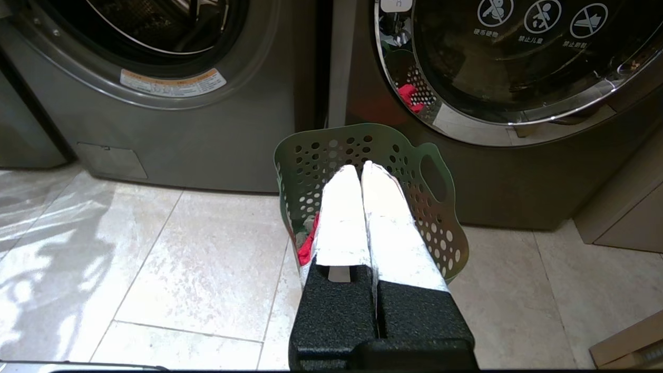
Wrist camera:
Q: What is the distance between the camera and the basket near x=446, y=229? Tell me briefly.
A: From where the picture was taken, the basket near x=446, y=229 is about 59.8 cm away.
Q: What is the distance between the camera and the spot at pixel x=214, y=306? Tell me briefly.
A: From where the picture was taken, the spot at pixel x=214, y=306 is about 74.7 cm away.
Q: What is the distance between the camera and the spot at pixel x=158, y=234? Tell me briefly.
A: From where the picture was taken, the spot at pixel x=158, y=234 is about 86.4 cm away.
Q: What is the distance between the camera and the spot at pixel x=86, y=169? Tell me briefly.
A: From where the picture was taken, the spot at pixel x=86, y=169 is about 99.0 cm away.
